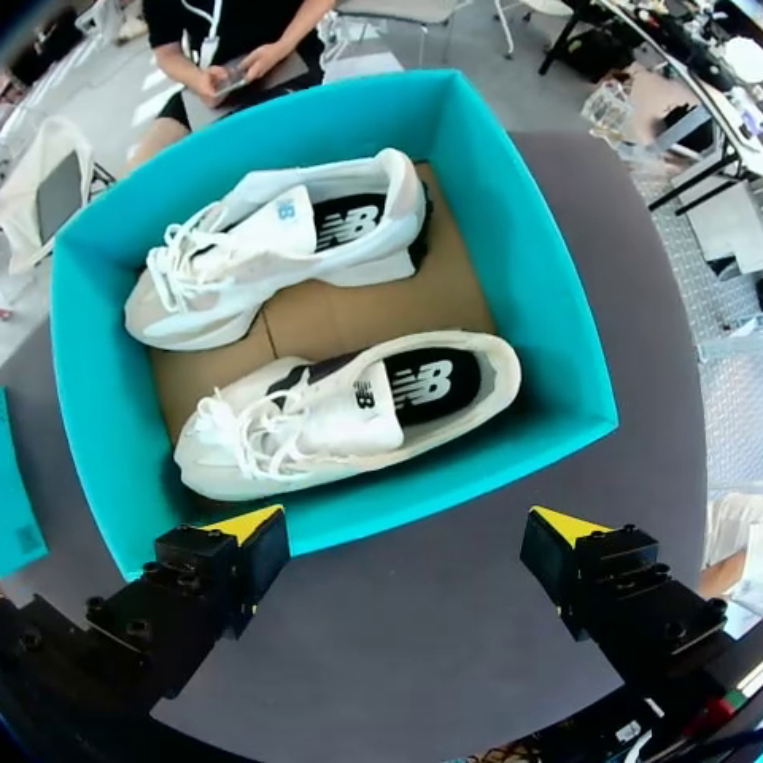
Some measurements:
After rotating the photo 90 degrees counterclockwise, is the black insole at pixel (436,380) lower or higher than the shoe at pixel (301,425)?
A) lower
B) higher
B) higher
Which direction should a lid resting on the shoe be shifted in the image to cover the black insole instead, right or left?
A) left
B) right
B) right
